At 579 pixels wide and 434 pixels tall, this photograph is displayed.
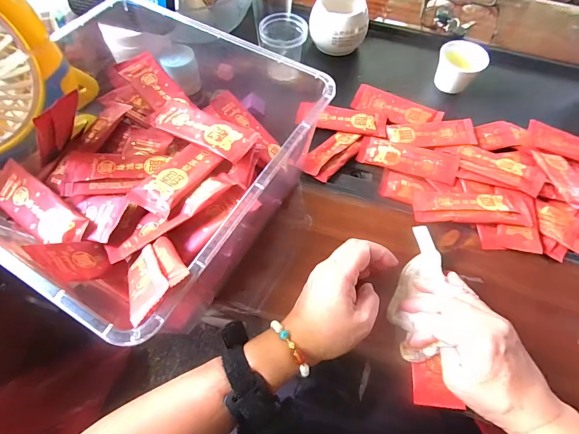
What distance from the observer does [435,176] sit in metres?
0.457

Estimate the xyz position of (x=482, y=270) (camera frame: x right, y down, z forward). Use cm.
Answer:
(22.9, 6.4, 38.9)

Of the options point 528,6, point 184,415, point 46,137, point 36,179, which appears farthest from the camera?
point 528,6

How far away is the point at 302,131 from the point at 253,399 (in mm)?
237

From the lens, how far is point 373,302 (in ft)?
1.051

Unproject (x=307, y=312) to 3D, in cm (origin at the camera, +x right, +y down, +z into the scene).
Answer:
(1.7, 9.0, 31.1)

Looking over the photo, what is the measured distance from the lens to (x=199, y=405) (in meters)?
0.268

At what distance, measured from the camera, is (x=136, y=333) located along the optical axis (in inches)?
8.45

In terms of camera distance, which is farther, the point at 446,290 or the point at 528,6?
the point at 528,6

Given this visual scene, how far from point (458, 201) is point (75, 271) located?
16.92 inches

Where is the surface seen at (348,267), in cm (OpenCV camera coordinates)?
(5.5, 4.7, 31.1)

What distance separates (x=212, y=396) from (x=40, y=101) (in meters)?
0.387

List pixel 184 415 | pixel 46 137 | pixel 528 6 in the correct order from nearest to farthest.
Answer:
pixel 184 415
pixel 46 137
pixel 528 6

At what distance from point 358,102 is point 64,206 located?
1.410 ft

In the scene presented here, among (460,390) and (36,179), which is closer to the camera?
(460,390)

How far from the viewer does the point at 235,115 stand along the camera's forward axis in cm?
40.1

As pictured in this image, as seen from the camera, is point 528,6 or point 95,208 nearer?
point 95,208

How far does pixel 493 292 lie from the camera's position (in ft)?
1.236

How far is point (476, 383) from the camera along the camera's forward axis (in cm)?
28.3

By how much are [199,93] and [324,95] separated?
9.79 inches

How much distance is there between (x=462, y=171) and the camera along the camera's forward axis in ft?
1.494

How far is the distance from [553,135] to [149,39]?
593 millimetres

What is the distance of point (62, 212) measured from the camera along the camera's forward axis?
1.090ft
